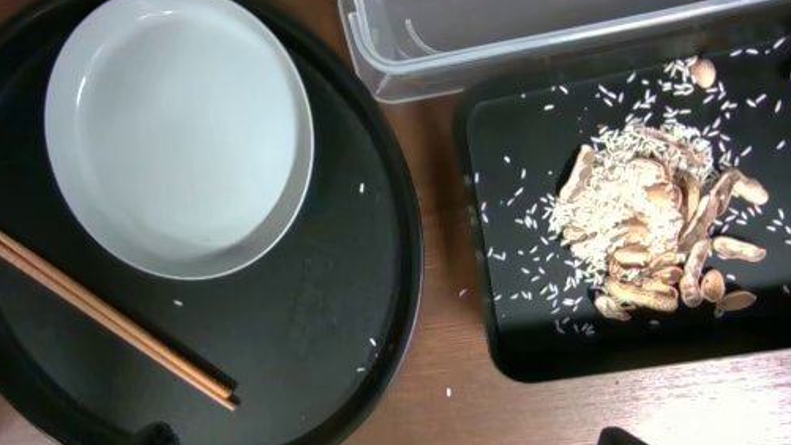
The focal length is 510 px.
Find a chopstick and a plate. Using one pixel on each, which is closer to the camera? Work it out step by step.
Chopstick: pixel (10, 250), depth ≈ 38.9 cm
Plate: pixel (177, 120), depth ≈ 35.4 cm
Compare the depths: 35.4 < 38.9
Answer: plate
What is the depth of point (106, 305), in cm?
38.9
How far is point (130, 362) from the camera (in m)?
0.398
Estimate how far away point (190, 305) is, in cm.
38.1
